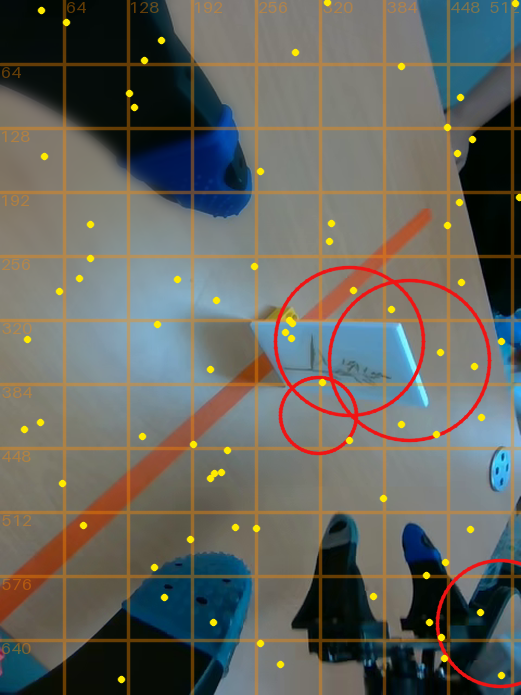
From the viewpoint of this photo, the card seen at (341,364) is 337 mm away.
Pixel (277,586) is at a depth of 420 mm.
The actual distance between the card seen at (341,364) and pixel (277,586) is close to 242 mm.
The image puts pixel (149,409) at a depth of 324 mm.
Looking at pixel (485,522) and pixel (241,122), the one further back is pixel (485,522).
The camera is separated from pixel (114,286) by 303 mm.
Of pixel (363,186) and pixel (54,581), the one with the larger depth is pixel (363,186).
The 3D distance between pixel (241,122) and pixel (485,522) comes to 711 mm.
